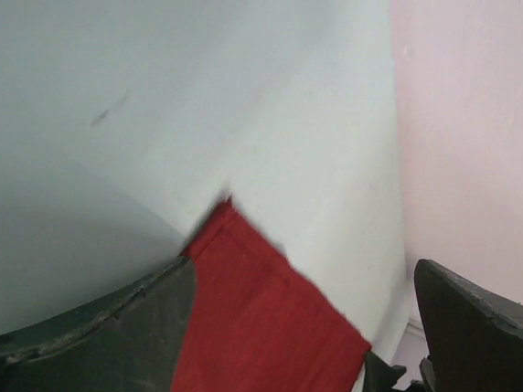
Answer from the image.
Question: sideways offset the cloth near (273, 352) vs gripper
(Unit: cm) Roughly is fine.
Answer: From here, 2 cm to the left.

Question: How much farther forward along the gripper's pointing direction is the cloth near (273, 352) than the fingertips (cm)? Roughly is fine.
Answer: It's 2 cm.

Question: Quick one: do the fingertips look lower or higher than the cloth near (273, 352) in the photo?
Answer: The fingertips are higher in the photo.

